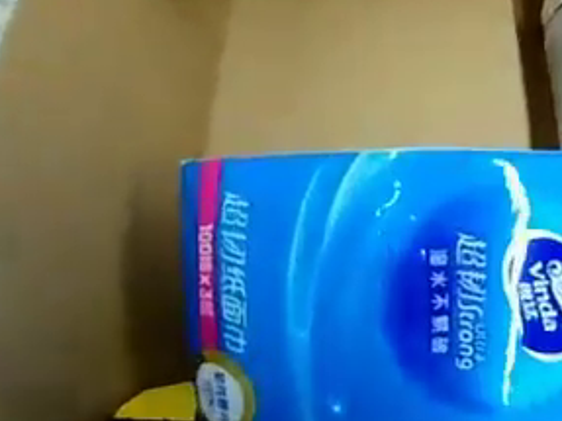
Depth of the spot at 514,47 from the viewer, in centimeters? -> The camera is 12.1 cm from the spot at 514,47.
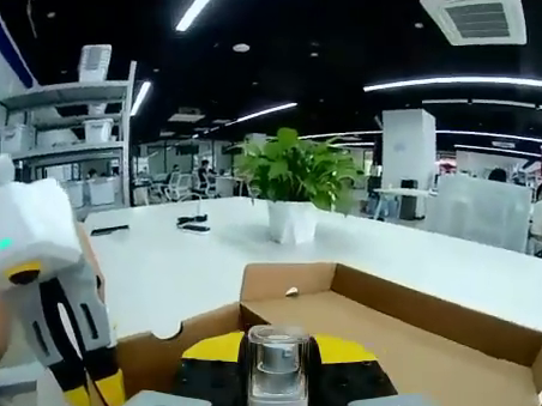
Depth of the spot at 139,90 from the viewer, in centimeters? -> The camera is 351.9 cm from the spot at 139,90.
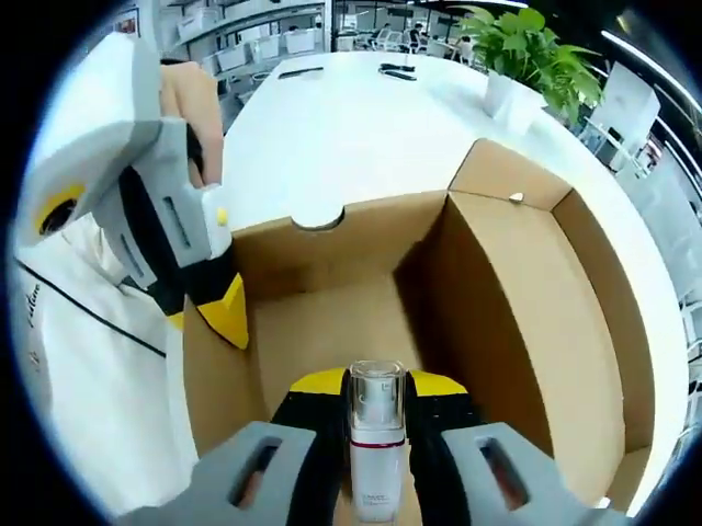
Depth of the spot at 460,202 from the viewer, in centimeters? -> The camera is 12.8 cm from the spot at 460,202.
